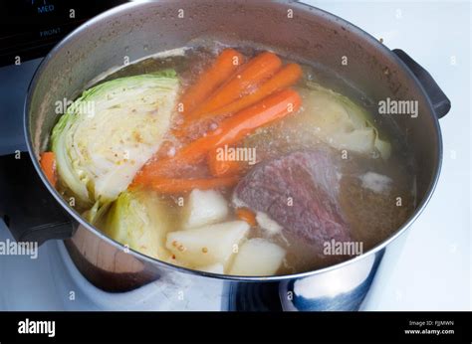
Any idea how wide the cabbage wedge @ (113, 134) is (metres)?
Something like 0.067 metres.
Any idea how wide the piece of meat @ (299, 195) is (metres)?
Something like 0.078 metres.
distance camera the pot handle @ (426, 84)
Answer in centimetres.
About 77.2 centimetres.
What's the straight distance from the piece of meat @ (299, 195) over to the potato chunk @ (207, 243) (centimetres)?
Approximately 7.6 centimetres.
